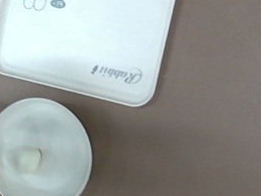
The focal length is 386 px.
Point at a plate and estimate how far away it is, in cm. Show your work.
Pixel: (58, 183)
Opposite edges: (0, 194), (77, 117)
Size in pixels = √((77 − 0)² + (194 − 117)²) = 109 px
True size ≈ 19.6 cm
Depth = focal length × true size ÷ size in pixels = 386 × 19.6 ÷ 109 = 69.4 cm
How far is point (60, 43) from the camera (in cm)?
66.1
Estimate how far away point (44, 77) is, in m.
0.670
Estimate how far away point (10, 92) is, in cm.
68.7
